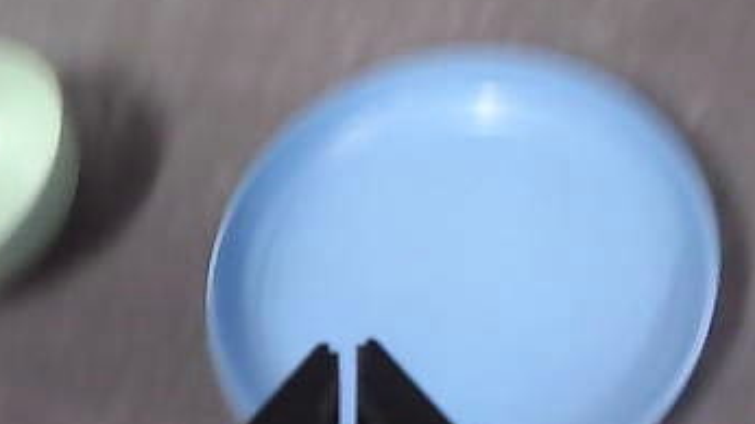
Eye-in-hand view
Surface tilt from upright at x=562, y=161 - 85°
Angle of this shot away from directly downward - 34°
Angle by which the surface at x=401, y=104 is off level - 44°
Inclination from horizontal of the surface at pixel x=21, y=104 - 53°
